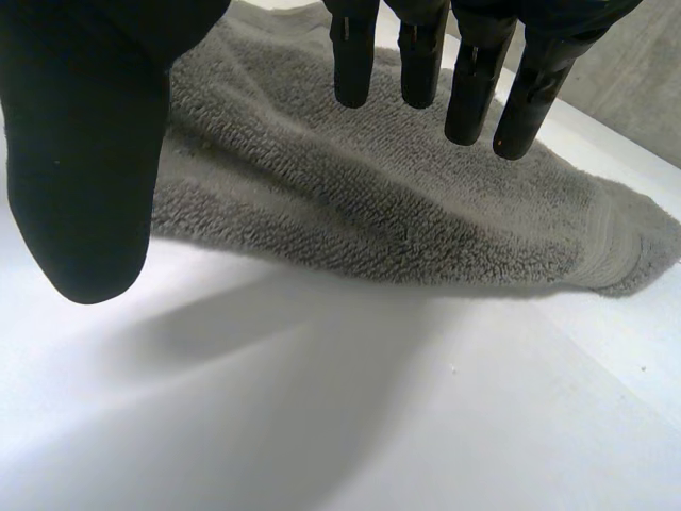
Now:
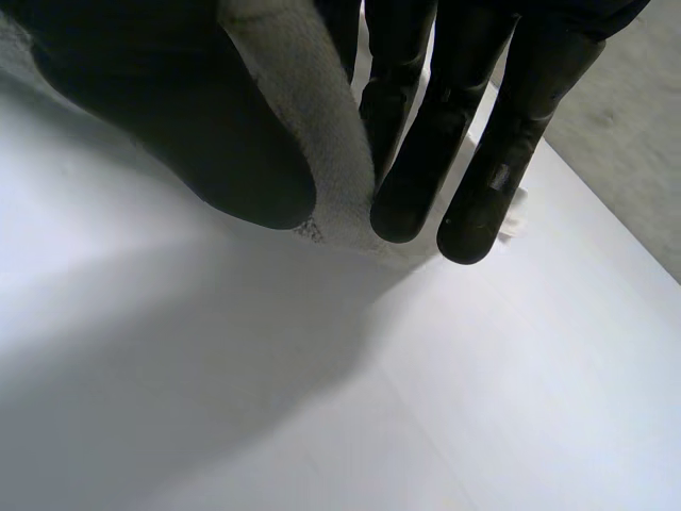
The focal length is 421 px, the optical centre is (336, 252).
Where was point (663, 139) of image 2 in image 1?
out of view
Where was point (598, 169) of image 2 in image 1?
out of view
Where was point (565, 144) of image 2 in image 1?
out of view
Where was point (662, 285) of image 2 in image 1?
out of view
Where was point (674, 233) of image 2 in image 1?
out of view
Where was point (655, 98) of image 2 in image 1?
out of view
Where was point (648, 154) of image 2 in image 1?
out of view
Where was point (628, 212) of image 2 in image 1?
out of view
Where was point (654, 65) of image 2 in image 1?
out of view
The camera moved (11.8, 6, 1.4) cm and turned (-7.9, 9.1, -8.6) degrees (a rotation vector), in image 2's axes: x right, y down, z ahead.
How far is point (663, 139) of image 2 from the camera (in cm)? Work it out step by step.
Same point in image 1: out of view, so can't triangulate
Estimated depth ≈ 52.4 cm
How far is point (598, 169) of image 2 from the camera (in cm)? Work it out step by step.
Same point in image 1: out of view, so can't triangulate
Estimated depth ≈ 57.7 cm
